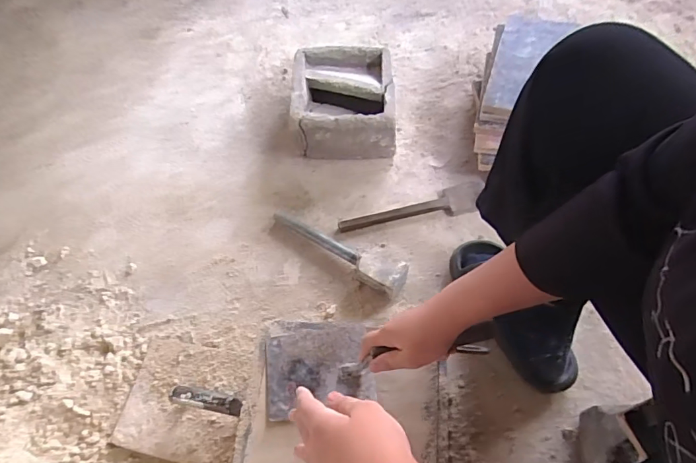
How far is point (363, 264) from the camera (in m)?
0.75
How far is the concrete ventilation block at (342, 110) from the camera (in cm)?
89.1
